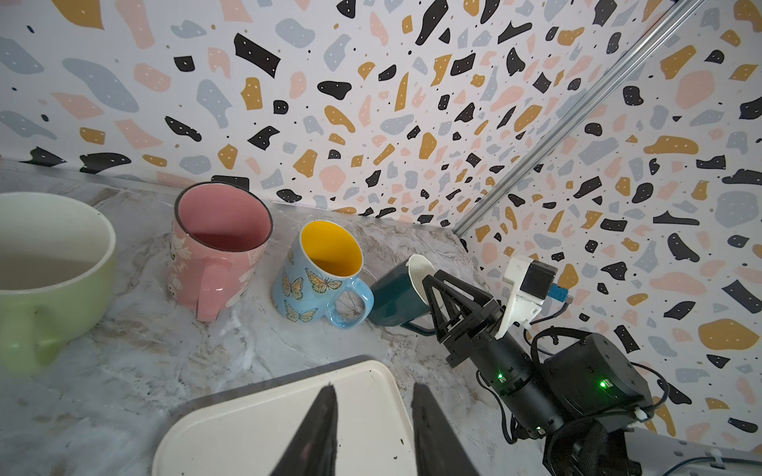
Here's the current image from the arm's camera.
If I tell the robot to shift its gripper leftward in the camera frame, will that help it reach the pink ghost mug near 223,220? Format: JSON
Answer: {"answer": "yes"}
To centre the pink ghost mug near 223,220 in the next shot, should the wrist yaw right or left? Format: JSON
Answer: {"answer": "left"}
